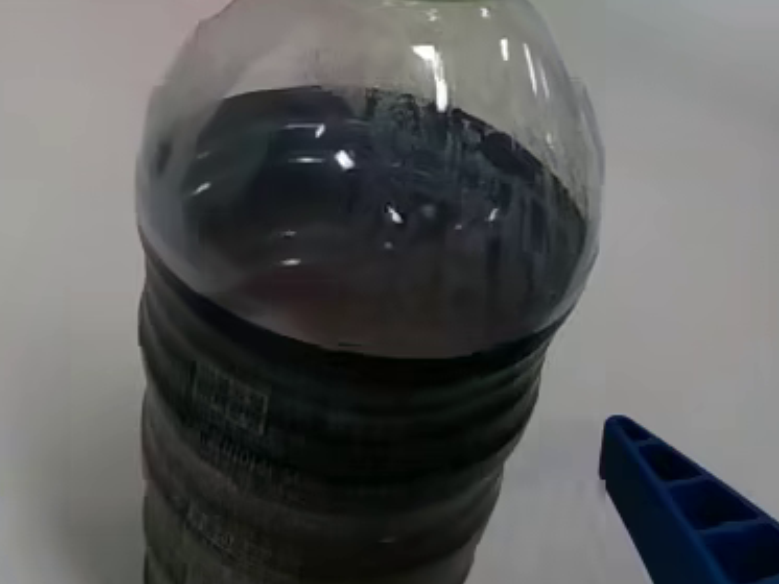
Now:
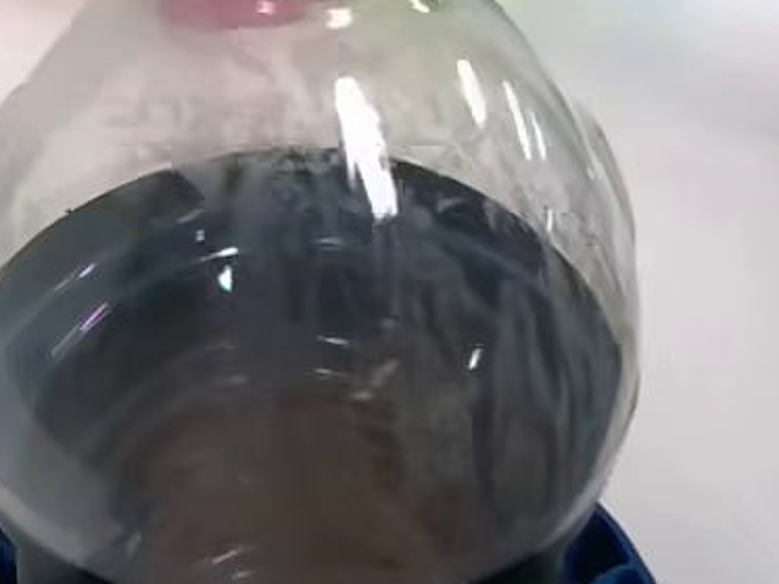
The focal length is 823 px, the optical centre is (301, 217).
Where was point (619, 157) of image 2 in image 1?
[616, 128]
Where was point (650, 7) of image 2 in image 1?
out of view
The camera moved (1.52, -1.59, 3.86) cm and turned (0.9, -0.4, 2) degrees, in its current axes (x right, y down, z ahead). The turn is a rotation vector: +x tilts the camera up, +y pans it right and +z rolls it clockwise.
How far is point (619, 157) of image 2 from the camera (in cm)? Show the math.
In image 1: (616, 128)
Lens distortion: small
Corrected for the turn = (616, 128) rotated by (-0.9, 0.4, -2) degrees = (619, 130)
Parallax in y = 130 - 157 = -27 px
Pixels from centre = 130 - 217 = -87 px
Depth = (focal length · move down - pixels from centre · move ahead) / parallax = (823 · (-1.59) - (-87) · 3.86) / (-27) = (-1308.57 - (-335.82)) / (-27) = -972.75 / (-27) = 36.0 cm
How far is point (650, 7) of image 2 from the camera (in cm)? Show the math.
In image 1: out of view, so can't triangulate
Estimated depth ≈ 53.2 cm
